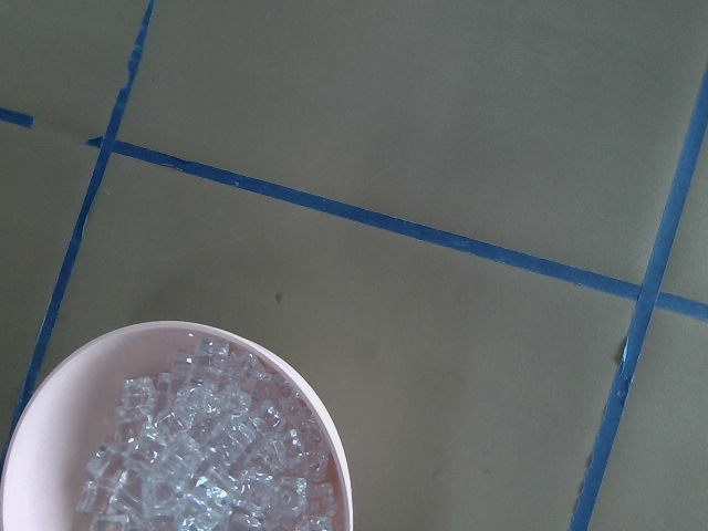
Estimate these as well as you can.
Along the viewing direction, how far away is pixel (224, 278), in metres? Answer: 0.378
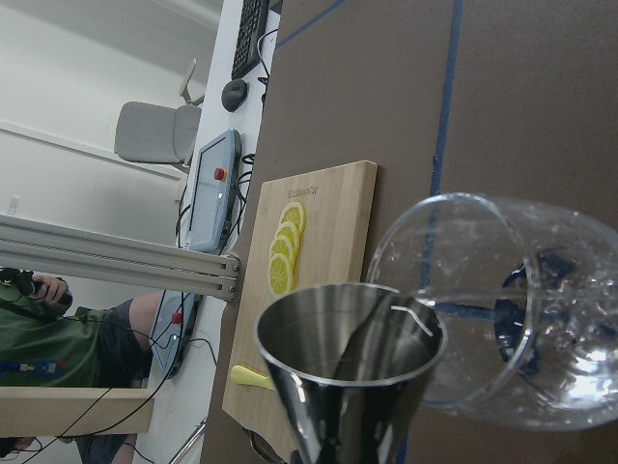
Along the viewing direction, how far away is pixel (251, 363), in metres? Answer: 0.580
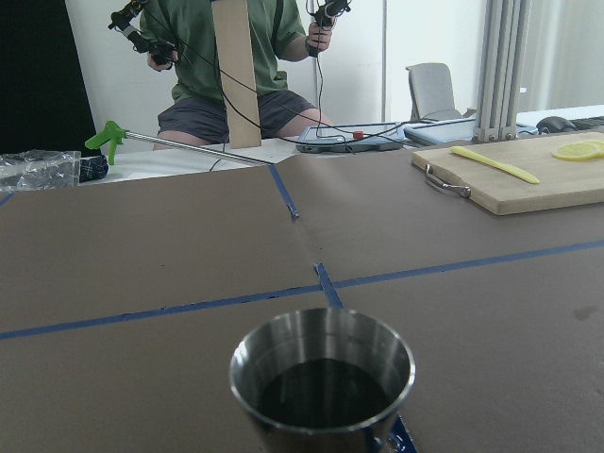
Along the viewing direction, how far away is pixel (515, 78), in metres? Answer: 0.725
